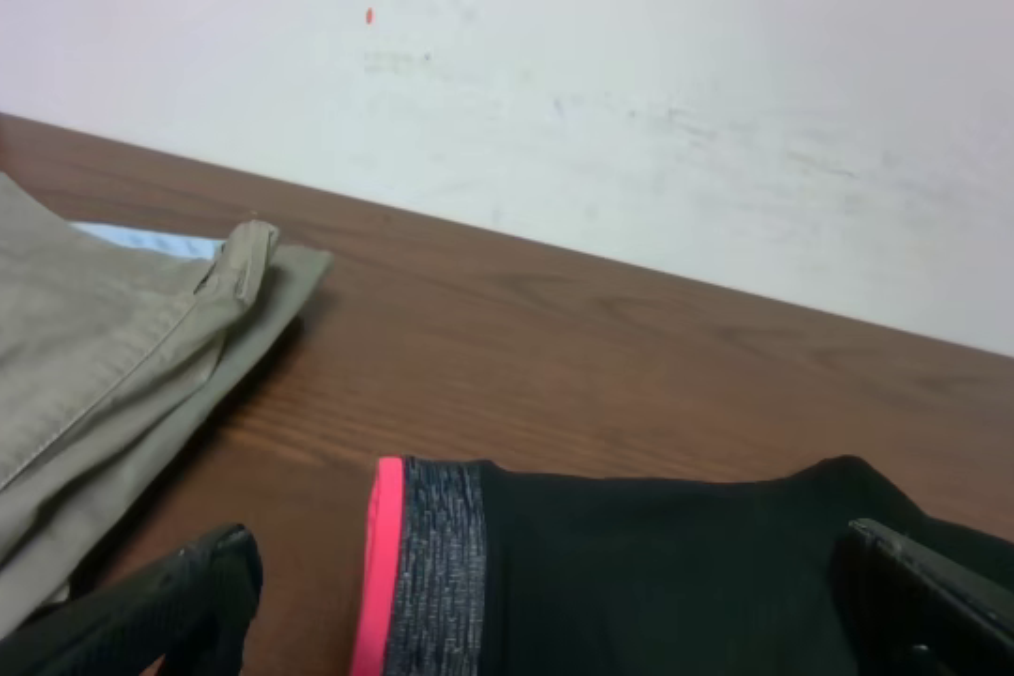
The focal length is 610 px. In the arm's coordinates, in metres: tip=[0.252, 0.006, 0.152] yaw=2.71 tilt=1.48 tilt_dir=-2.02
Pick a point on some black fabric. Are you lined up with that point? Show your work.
Black fabric: at (660, 575)
Where the gripper would land, going straight down: below the picture
Gap right in the picture ≈ 0.088 m
Gap up in the picture ≈ 0.117 m
Picture right, in the arm's axes = (cos(yaw), sin(yaw)) = (cos(2.71), sin(2.71)) = (-0.908, 0.418)
Picture up, in the arm's axes = (-sin(yaw), cos(yaw)) = (-0.418, -0.908)
Move = gap right * picture right + gap up * picture up = 0.088 * (-0.908, 0.418) + 0.117 * (-0.418, -0.908) = (-0.129, -0.069) m
New position = tip + move = (0.252, 0.006) + (-0.129, -0.069) = (0.123, -0.063) m
Length of the move = sqrt((-0.129)^2 + (-0.069)^2) = 0.146 m
Lined up (within 0.02 m)? 0.146 >= 0.02, so no
